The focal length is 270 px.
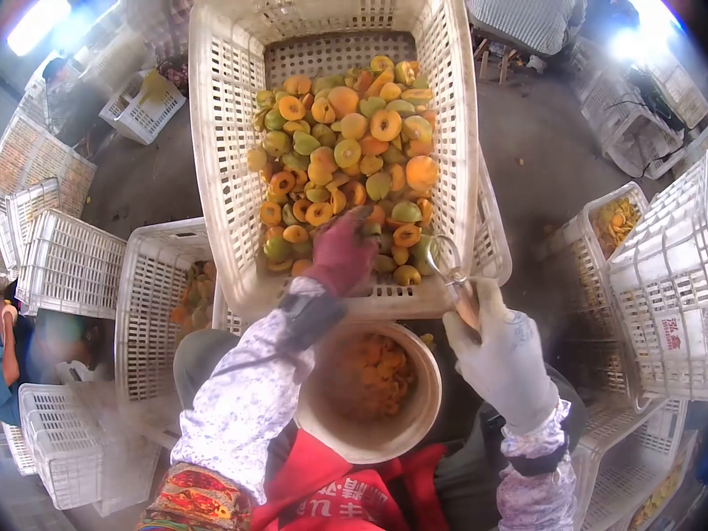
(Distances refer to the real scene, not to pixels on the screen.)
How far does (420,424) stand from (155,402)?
2.287ft

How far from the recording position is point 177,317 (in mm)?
687

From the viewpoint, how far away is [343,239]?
381 mm

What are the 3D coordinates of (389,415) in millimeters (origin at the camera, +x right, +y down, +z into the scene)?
(86, 356, 579)

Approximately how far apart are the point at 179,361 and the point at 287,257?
282mm

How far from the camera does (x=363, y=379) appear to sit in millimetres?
582

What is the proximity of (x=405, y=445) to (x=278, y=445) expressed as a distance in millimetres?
219

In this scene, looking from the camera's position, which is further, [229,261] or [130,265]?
[130,265]

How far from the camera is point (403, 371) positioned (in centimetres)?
58.5

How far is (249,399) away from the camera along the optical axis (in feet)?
0.744

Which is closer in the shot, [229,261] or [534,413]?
[534,413]

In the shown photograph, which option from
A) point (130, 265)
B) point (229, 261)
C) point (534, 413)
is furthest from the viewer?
point (130, 265)

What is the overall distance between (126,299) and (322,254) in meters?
0.556

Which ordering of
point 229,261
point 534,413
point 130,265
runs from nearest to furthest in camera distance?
point 534,413, point 229,261, point 130,265

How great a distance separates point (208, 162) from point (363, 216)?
0.239 m

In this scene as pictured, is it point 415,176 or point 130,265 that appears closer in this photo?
point 415,176

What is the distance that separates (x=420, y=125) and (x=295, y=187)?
0.259m

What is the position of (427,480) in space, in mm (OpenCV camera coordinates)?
(104, 294, 279)

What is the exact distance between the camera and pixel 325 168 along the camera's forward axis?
0.422 m

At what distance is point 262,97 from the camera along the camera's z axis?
1.402 ft

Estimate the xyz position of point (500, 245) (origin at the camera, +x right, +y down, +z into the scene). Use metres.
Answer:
(0.253, -0.038, 0.422)

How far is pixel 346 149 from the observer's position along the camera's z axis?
40.6 cm

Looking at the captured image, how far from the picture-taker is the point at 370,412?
58.6 cm
